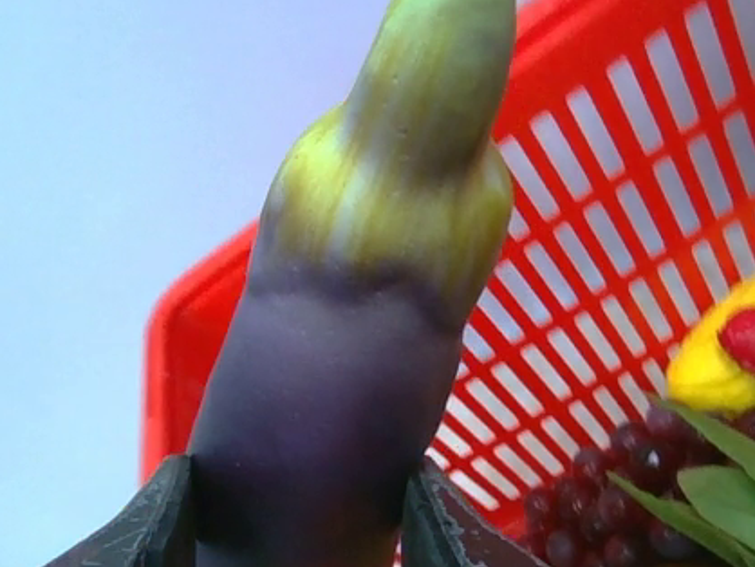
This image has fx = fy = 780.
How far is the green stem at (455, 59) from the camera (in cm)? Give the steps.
True size ≈ 1.6 cm
Edges: (380, 27), (505, 80)
Apparent size = √((505 - 380)² + (80 - 27)²) = 136 px
Distance = focal length · true size / apparent size = 780 · 1.6 / 136 = 9.2 cm
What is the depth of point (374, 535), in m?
0.136
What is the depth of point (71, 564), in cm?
9.3
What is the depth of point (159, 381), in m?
0.312
